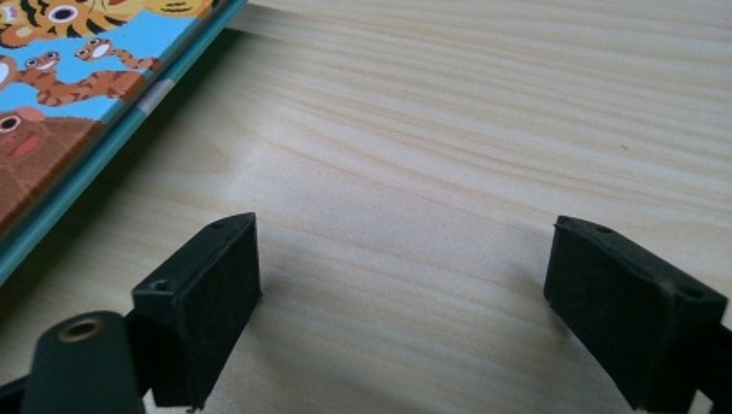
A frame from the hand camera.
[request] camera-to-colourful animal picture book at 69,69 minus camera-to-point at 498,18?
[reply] -6.0 cm
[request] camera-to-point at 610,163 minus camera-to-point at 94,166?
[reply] 2.9 cm
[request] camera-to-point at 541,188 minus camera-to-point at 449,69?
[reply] -2.7 cm
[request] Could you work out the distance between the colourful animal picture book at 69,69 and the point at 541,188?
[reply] 13.9 cm
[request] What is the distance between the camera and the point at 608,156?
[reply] 12.3 cm
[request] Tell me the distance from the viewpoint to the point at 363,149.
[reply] 12.5 cm
